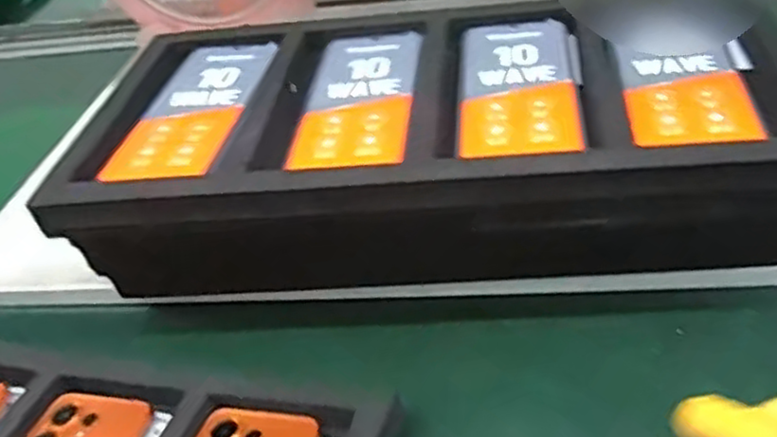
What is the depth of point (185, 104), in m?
0.508
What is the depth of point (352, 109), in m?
0.492
